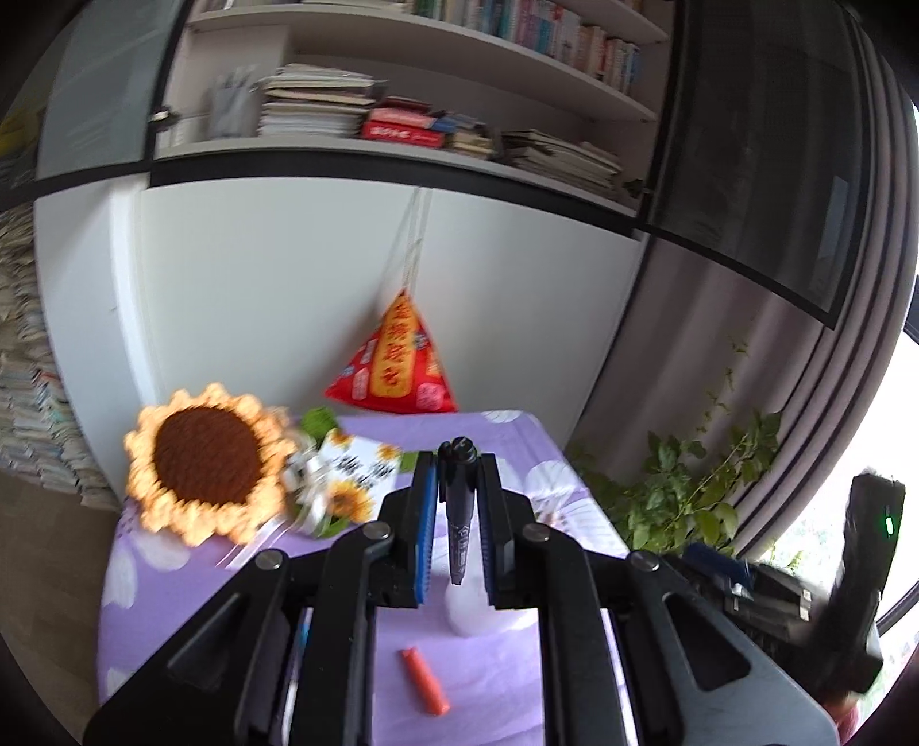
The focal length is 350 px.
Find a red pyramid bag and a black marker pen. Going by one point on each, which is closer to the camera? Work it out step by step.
Red pyramid bag: at (396, 361), depth ~ 53.7 cm
Black marker pen: at (460, 517), depth ~ 12.2 cm
Depths: 12.2 < 53.7
Answer: black marker pen
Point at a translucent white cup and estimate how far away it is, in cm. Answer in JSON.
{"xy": [471, 607], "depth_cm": 22.5}
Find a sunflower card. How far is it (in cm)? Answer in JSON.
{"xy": [350, 477], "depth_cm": 35.1}
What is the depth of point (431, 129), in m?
0.486
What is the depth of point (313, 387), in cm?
64.8
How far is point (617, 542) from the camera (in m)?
0.368
